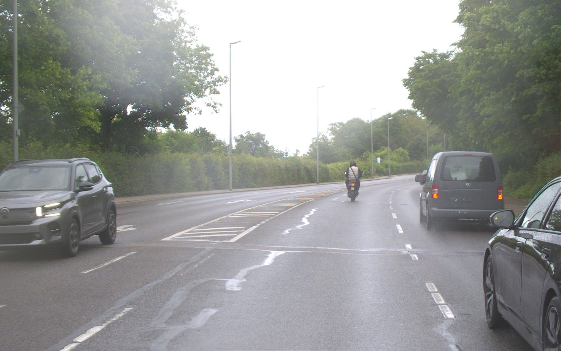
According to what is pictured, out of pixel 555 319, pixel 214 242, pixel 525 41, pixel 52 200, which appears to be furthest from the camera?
pixel 525 41

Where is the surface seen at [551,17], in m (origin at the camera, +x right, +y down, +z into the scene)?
(10.27, -5.76, 37.68)

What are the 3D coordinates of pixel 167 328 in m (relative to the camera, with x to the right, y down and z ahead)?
(-1.03, 1.44, 9.27)

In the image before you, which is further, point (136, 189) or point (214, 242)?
point (136, 189)

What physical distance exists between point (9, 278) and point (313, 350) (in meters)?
6.21

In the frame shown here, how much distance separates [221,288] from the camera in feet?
40.2

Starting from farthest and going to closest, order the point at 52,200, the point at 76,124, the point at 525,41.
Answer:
the point at 76,124, the point at 525,41, the point at 52,200

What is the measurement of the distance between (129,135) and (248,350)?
45.2 meters

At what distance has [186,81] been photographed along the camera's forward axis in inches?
2007

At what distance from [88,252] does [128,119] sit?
1499 inches

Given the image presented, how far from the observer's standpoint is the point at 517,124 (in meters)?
41.4

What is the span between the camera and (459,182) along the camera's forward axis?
72.5 ft

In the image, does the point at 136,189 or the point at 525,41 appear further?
the point at 136,189

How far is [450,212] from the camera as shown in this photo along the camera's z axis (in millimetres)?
22067

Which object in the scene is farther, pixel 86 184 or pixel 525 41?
pixel 525 41

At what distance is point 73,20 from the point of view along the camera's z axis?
1745 inches

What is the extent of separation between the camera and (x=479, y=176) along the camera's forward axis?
22.2 m

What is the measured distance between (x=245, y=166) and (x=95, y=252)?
59984 mm

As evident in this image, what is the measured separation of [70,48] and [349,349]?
32975 millimetres

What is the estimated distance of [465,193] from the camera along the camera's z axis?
867 inches

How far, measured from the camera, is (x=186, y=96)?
5122cm

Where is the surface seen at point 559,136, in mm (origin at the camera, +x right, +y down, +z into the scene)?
(10228, -1285, 36502)

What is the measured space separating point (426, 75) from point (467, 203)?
49.7m
